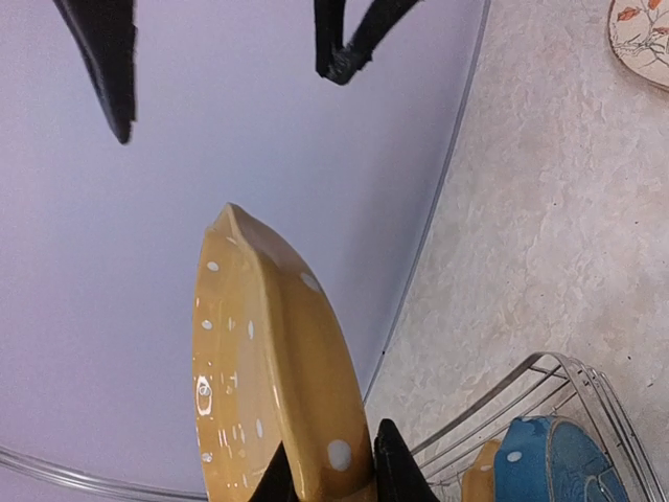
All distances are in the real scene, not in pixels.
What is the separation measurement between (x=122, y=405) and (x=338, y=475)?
624 mm

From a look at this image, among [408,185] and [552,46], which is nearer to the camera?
[552,46]

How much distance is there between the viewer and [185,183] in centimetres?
48.3

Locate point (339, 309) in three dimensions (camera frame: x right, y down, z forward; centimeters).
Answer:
(0.6, 9.4, 60.3)

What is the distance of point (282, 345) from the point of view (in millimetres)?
76

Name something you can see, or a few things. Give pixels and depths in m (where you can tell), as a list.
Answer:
- blue plate (554, 460): 0.146 m
- yellow plate (267, 378)

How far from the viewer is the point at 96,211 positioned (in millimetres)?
449

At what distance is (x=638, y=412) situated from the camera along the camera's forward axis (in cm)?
21.2

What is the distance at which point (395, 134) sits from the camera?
56.0 centimetres

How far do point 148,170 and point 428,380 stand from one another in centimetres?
48.7

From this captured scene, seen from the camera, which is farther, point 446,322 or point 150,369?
point 150,369

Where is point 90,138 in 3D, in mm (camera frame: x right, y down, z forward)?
(-344, -159, 422)

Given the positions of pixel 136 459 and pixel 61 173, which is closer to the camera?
pixel 61 173

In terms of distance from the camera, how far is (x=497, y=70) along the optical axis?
18.85 inches

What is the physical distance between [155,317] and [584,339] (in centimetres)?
55.5

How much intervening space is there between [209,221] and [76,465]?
568 millimetres

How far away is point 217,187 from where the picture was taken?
1.636ft

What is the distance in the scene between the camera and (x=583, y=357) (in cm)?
28.1
